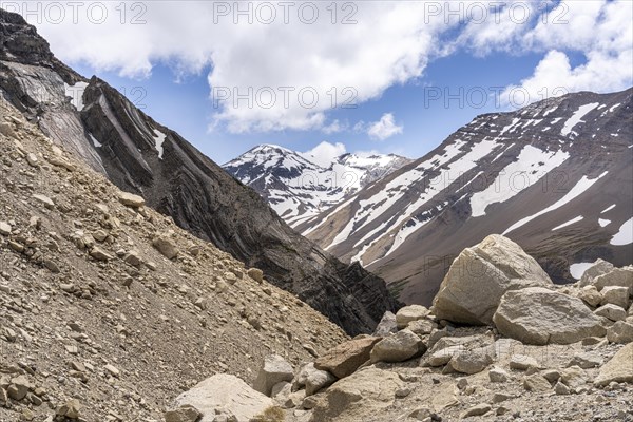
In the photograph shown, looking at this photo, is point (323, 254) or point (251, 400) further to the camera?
point (323, 254)

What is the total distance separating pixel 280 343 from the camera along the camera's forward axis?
20.9 m

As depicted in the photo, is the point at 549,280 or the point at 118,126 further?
the point at 118,126

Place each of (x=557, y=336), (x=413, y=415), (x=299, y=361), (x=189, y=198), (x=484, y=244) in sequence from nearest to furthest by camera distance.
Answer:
(x=413, y=415), (x=557, y=336), (x=484, y=244), (x=299, y=361), (x=189, y=198)

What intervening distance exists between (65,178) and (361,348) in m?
11.9

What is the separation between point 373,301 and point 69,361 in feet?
203

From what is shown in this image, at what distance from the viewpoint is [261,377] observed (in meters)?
16.7

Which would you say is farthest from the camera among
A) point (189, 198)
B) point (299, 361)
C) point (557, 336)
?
point (189, 198)

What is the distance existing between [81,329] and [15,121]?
1138 centimetres

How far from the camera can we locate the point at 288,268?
59.8m

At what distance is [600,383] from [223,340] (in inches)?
460

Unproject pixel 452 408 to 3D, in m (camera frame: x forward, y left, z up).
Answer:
(10.94, -2.67, -3.90)

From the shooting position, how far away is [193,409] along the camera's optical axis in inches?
447

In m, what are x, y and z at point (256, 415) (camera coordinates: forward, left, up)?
(12.08, 1.30, -4.44)

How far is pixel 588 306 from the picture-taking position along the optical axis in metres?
14.8

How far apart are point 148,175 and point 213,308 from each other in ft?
150

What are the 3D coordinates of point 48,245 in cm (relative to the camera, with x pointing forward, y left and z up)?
(1552, 750, -96)

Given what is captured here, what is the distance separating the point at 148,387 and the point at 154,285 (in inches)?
198

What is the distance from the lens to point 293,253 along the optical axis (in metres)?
61.5

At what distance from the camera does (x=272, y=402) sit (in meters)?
13.1

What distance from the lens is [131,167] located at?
61406mm

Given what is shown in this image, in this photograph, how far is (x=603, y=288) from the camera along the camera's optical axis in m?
15.0

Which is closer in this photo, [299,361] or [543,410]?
[543,410]
